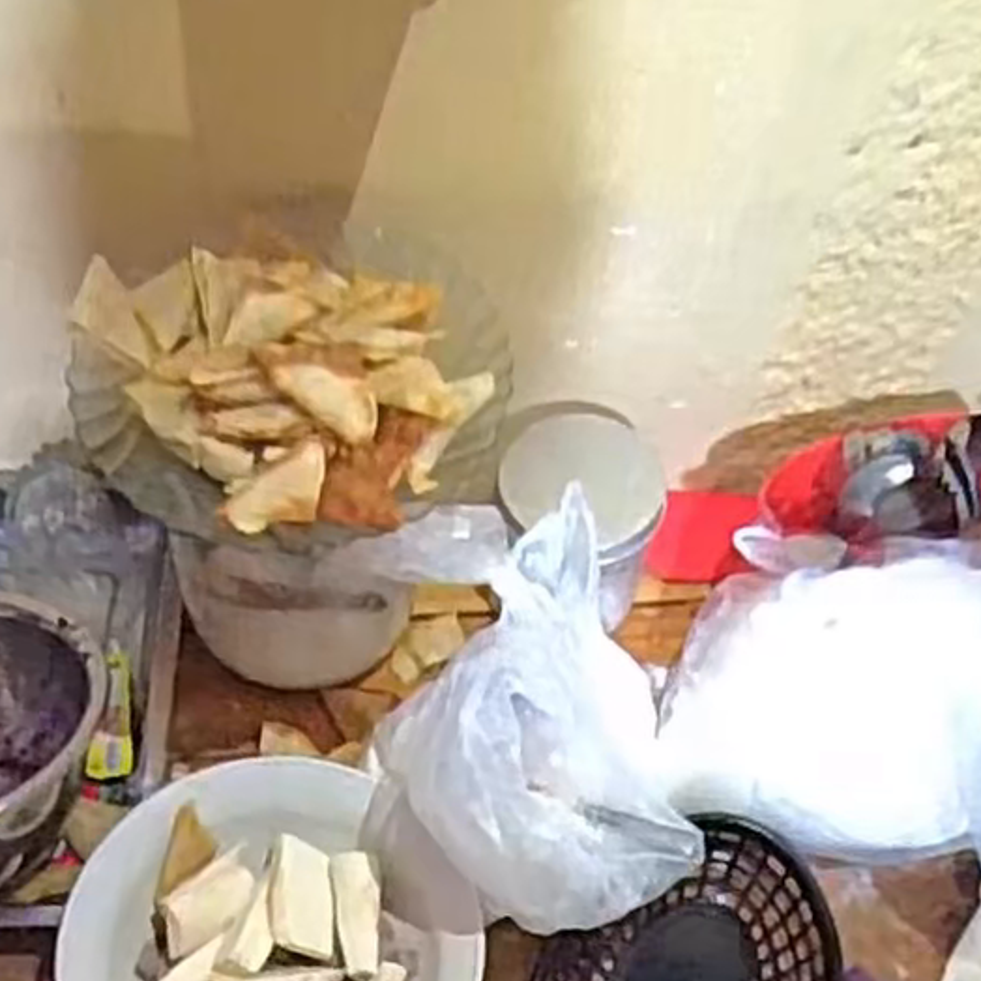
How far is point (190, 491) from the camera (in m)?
0.527
